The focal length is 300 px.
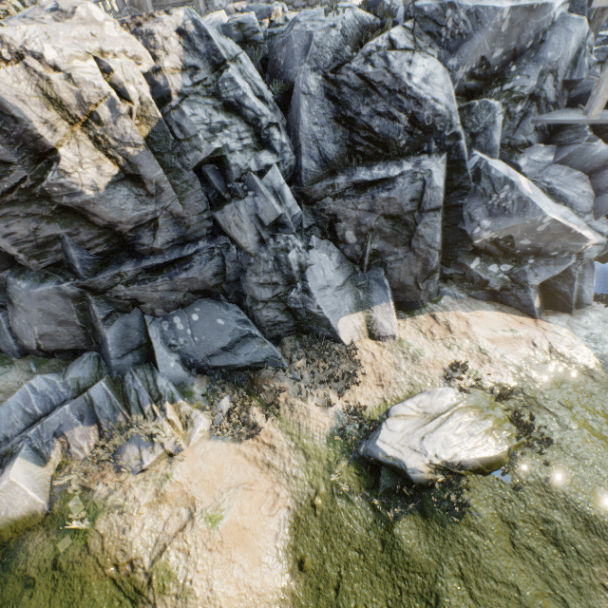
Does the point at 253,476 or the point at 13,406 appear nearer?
the point at 253,476

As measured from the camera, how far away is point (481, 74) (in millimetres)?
9688

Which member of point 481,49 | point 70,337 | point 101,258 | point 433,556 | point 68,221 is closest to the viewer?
point 433,556

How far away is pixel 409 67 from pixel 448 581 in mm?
11974

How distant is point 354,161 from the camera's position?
8914 mm

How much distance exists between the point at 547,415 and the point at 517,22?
450 inches

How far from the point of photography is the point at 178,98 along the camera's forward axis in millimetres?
6574

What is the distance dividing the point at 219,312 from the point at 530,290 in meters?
10.9

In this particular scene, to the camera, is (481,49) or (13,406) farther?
(481,49)

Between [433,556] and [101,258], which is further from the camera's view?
[101,258]

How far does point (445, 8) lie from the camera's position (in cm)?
828

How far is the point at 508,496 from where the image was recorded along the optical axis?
6.77 m

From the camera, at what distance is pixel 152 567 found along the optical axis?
18.6ft

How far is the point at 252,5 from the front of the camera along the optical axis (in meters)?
9.62

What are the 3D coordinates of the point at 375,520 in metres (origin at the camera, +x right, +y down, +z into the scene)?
(1.56, 4.69, 6.60)

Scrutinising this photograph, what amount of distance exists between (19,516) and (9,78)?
322 inches

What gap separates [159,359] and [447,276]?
397 inches

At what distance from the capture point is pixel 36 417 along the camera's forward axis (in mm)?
7590

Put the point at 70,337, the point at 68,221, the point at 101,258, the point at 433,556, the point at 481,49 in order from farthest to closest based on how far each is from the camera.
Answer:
the point at 481,49 → the point at 70,337 → the point at 101,258 → the point at 68,221 → the point at 433,556

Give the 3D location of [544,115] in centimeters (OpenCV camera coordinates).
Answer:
(876, -686, 1105)

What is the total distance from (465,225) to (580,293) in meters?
6.88

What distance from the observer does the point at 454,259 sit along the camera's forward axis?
10875 mm

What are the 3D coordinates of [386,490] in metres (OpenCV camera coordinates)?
(1.88, 4.27, 6.95)
